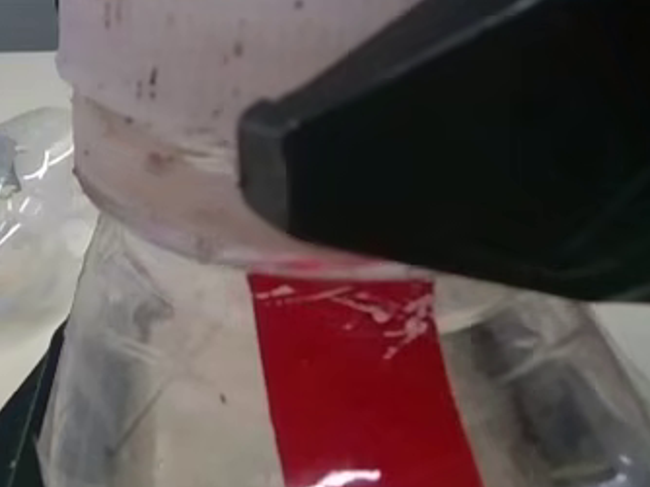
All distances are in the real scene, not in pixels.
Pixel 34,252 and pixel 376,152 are 10.0 inches apart.
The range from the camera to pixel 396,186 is 2.5 inches.
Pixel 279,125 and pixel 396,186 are 0.4 inches apart.
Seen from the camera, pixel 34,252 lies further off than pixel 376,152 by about 8.9 inches.
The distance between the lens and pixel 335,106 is 2.4 inches.
